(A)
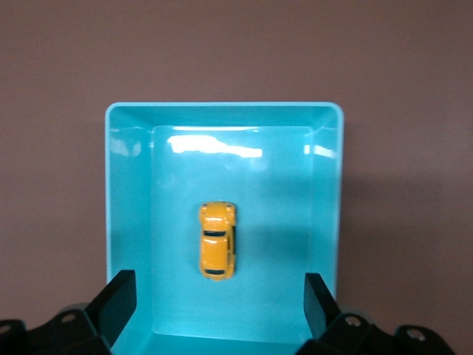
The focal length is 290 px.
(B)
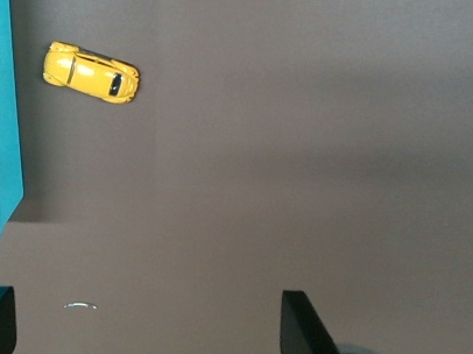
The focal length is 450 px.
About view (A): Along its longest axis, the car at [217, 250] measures 10.4 centimeters.
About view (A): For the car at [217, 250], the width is 4.4 centimeters.
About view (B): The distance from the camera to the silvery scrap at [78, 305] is 59.5 centimeters.
